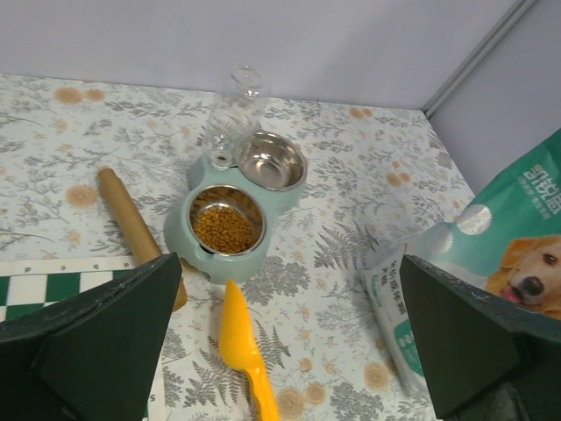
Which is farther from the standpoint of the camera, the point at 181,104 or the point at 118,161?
the point at 181,104

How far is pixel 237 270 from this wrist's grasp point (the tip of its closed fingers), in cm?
40.0

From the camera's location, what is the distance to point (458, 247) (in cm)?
48.1

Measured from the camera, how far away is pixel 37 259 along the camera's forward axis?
48.2 cm

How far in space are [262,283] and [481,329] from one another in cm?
50.6

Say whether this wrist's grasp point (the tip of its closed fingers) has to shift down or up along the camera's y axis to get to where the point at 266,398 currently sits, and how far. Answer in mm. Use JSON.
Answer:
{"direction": "down", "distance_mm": 211}

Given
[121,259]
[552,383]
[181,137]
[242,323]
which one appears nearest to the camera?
[552,383]

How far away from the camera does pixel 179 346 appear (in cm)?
48.6

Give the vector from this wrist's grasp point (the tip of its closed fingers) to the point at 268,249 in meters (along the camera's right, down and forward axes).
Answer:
(-0.022, 0.044, 0.468)

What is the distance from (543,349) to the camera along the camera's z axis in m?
0.063

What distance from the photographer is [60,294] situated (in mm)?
468

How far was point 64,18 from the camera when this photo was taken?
0.571 metres

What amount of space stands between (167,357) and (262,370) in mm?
120

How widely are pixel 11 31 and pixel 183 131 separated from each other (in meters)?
0.280

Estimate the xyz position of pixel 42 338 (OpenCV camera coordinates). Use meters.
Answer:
(-0.044, 0.024, 0.070)

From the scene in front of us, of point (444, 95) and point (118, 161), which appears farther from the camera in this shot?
point (444, 95)

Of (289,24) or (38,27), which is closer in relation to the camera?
(38,27)

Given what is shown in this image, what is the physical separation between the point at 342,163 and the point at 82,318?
2.452 feet

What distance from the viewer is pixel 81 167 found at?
57.4 cm

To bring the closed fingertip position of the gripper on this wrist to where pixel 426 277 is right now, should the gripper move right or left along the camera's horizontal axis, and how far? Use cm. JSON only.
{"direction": "right", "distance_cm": 4.4}

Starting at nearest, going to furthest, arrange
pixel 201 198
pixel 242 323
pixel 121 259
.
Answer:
pixel 242 323, pixel 121 259, pixel 201 198

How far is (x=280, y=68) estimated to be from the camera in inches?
30.65

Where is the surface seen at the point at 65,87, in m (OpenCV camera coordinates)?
(-0.362, -0.207, 0.645)

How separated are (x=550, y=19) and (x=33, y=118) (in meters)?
1.007

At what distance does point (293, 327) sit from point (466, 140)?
2.348ft

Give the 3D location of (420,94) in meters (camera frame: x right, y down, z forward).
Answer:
(0.375, -0.311, 0.996)

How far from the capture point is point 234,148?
603 mm
